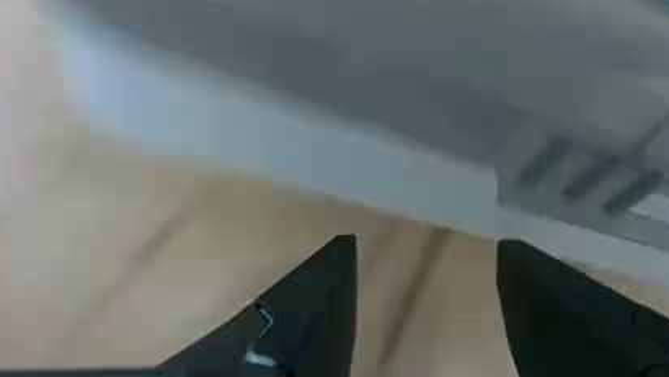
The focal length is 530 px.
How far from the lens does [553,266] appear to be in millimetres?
86

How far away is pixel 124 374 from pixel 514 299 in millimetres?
73

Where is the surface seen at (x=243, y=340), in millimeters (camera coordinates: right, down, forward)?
(-11, 18, 66)

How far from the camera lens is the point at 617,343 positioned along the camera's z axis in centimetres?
6.2

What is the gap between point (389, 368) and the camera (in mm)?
122

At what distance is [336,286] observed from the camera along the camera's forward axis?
3.26 inches

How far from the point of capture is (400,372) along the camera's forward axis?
12.2 centimetres

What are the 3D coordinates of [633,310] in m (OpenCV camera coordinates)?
(0.041, 0.017, 0.069)

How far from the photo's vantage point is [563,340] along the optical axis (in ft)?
0.244

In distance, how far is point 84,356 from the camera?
0.107 meters

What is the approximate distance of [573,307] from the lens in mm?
72

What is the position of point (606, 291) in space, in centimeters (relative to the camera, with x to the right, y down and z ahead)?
(4.1, 1.5, 7.6)

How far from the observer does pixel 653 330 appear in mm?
64
